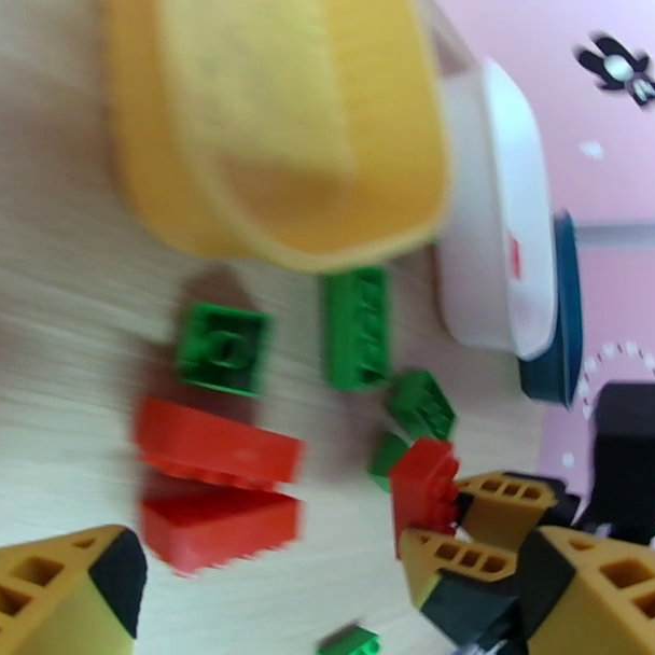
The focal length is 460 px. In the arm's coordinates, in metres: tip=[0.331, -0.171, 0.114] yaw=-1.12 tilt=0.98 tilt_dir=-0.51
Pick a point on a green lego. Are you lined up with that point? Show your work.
Green lego: pixel (221, 349)
Where the gripper would land if lowered straight down: (123, 467)
Offset right in the image ≈ 0.036 m
Offset up in the image ≈ 0.045 m
Image right, in the arm's axes = (cos(yaw), sin(yaw)) = (cos(-1.12), sin(-1.12)) = (0.436, -0.900)
Image up, in the arm's axes = (-sin(yaw), cos(yaw)) = (0.900, 0.436)
Move = offset right * image right + offset up * image up = 0.036 * (0.436, -0.900) + 0.045 * (0.900, 0.436) = (0.056, -0.013) m
Target = tip + move = (0.331, -0.171) + (0.056, -0.013) = (0.387, -0.184) m
Distance to move = sqrt(0.056^2 + (-0.013)^2) = 0.057 m
Lined up (within 0.02 m)? 0.057 >= 0.02, so no
